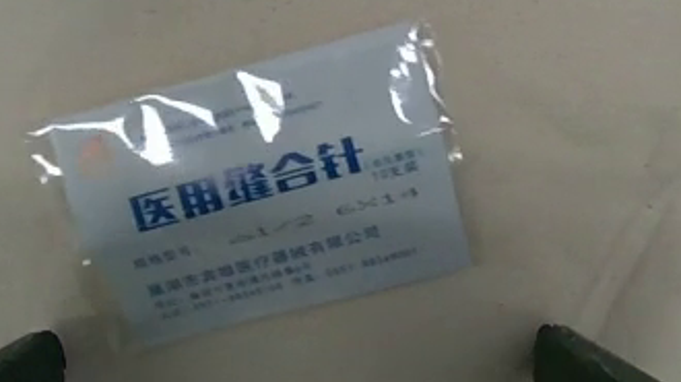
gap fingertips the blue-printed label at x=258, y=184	0.029 metres
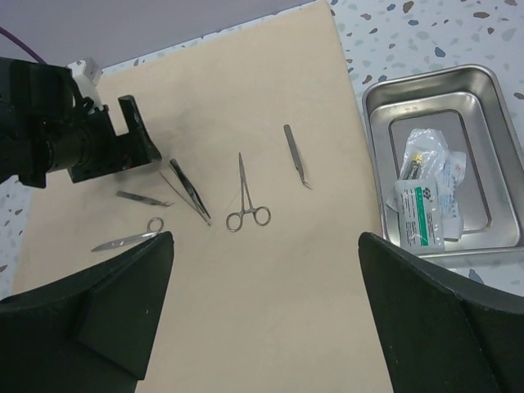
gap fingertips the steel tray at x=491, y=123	0.397 metres
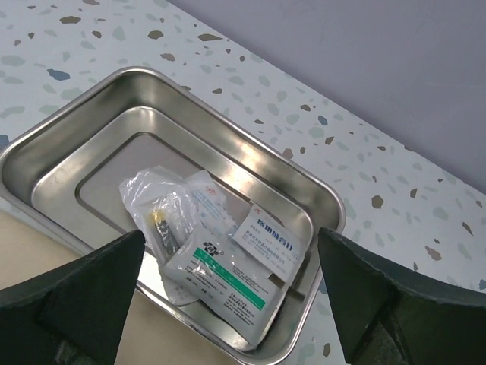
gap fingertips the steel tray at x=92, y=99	0.181 metres
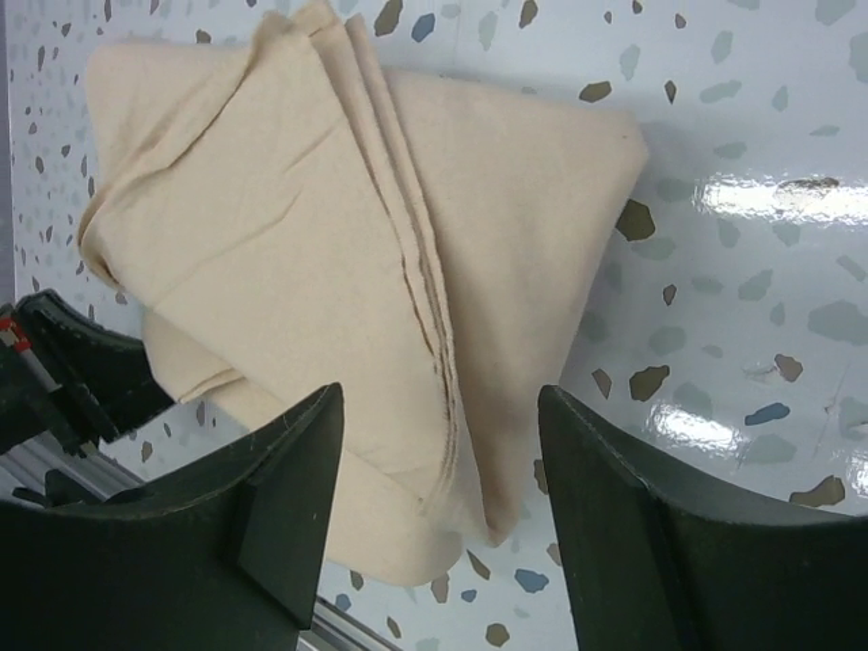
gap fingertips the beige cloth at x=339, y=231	0.095 metres
